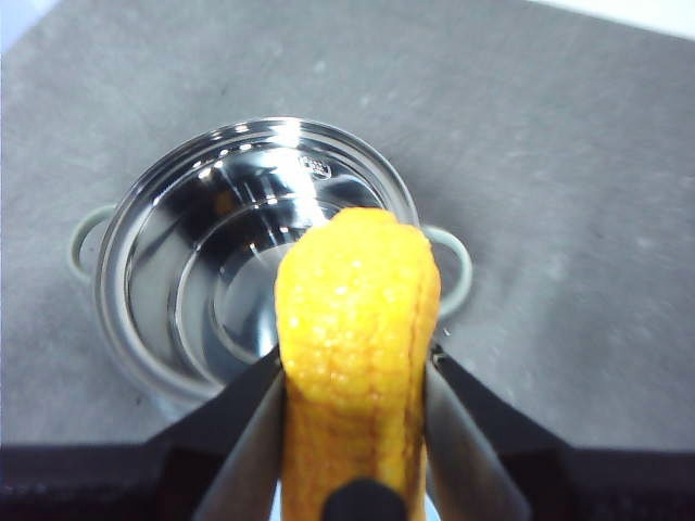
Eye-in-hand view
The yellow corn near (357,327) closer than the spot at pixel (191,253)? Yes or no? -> Yes.
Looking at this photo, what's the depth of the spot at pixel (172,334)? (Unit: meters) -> 0.401 m.
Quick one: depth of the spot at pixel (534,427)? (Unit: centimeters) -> 8.8 cm.
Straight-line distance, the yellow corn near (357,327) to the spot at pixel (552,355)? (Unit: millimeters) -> 378 mm.
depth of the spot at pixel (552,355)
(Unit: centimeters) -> 43.0 cm.
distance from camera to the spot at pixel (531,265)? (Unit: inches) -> 18.4 in.
